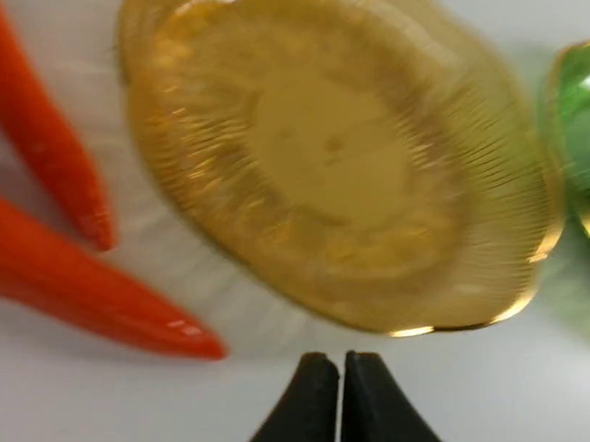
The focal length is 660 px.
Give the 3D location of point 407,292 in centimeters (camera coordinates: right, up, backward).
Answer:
(5.2, -3.3, -30.3)

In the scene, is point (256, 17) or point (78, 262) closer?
point (78, 262)

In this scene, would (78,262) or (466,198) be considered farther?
(466,198)

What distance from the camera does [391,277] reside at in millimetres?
306

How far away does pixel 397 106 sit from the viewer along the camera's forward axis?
12.94 inches

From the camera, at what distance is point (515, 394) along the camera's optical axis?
1.025 ft

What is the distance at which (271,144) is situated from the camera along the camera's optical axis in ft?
1.02

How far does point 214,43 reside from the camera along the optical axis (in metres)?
0.32

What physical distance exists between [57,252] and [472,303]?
18.0 centimetres

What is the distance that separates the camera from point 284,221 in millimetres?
301

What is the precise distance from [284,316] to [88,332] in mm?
81

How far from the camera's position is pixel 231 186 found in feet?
0.98

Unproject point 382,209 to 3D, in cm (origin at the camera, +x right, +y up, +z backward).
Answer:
(4.2, 0.5, -31.5)

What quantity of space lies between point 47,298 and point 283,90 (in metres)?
0.14

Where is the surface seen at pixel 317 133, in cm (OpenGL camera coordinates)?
(1.1, 4.2, -31.7)

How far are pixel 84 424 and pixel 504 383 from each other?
191 mm

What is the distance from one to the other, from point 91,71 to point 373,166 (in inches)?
5.32

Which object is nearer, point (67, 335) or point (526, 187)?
point (67, 335)

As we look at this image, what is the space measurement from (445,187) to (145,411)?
6.82 inches

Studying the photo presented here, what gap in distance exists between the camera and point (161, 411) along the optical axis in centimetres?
27.1

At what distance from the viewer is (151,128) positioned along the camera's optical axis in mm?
296
